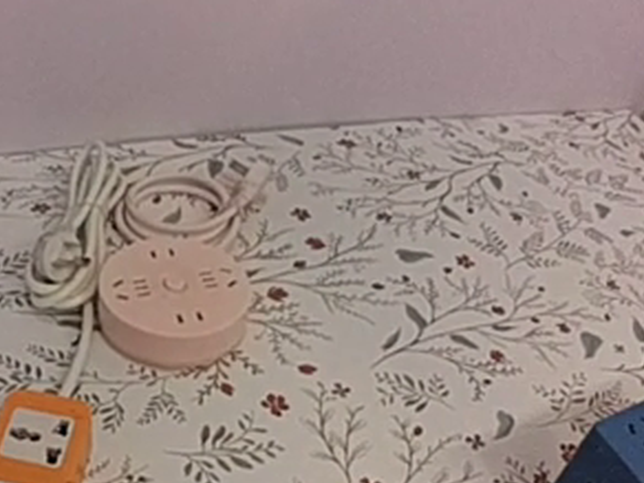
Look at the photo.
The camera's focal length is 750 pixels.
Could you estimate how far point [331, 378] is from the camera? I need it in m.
0.483 metres
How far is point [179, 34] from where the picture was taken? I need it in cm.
62.8 centimetres
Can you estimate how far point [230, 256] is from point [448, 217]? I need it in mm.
239 millimetres
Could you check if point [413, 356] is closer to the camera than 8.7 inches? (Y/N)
N
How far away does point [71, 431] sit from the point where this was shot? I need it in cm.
36.8 centimetres
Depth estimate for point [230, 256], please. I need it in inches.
20.2 inches
